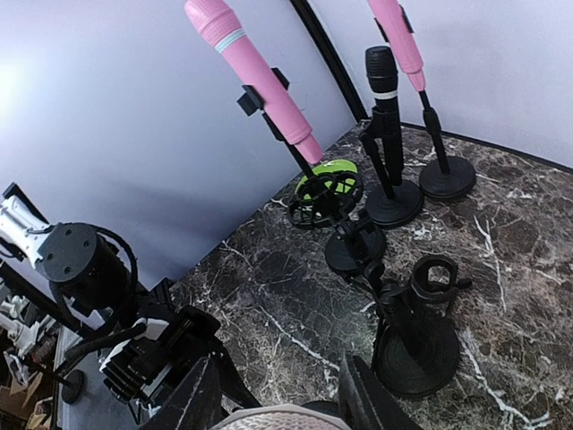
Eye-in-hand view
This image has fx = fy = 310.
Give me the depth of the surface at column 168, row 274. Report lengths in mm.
It's 783mm away.
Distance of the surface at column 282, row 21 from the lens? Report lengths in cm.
67.2cm or so.
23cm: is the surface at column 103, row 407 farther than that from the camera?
Yep
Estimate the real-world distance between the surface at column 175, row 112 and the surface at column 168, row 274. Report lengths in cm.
Around 42.1cm, point to point.
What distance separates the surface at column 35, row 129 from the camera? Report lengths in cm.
Somewhere near 51.2cm.
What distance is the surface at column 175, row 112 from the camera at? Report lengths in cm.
Estimated at 65.1cm.
